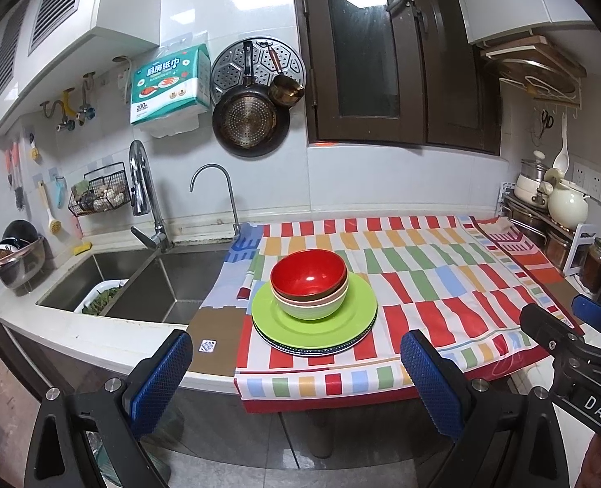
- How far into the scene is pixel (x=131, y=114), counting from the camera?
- That's 54.8 centimeters.
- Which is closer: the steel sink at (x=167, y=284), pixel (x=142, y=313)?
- Should be pixel (x=142, y=313).
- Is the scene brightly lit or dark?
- Brightly lit
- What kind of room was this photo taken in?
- It was taken in a kitchen.
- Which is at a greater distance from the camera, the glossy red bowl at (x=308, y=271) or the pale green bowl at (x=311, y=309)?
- My answer is the glossy red bowl.
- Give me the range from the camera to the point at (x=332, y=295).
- Approximately 36.8 centimeters.
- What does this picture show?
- Robot grippers face a kitchen counter where bowls are stacked on plates on a colourful patterned cloth, with a sink to the left and pans hanging on the wall.
